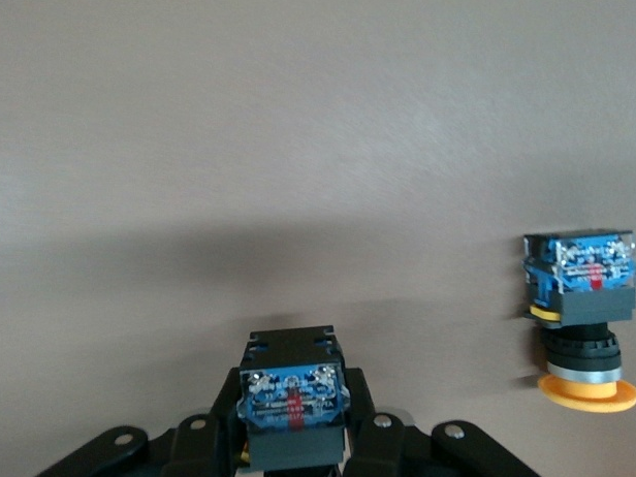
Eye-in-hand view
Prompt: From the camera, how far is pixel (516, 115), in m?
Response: 0.19 m

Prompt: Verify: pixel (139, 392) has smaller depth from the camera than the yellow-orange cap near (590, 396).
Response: No

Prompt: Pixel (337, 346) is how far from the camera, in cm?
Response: 14 cm

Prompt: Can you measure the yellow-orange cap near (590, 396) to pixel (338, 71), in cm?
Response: 18 cm

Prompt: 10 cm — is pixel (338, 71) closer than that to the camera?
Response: No

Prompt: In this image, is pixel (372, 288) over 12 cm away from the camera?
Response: Yes

